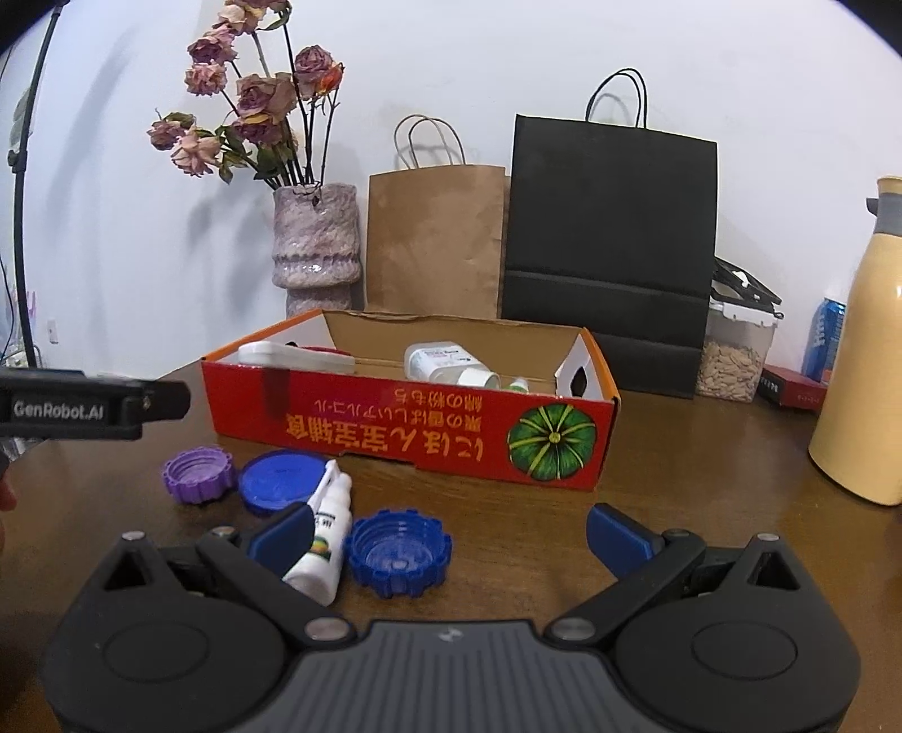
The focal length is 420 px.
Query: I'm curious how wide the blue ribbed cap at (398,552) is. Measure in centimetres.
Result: 5.1 cm.
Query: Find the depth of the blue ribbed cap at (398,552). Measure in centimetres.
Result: 20.2 cm.
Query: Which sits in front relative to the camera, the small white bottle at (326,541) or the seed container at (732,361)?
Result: The small white bottle.
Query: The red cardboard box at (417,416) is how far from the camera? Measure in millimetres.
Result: 280 mm.
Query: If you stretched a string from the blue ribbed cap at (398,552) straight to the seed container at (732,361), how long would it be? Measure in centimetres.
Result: 46.5 cm.
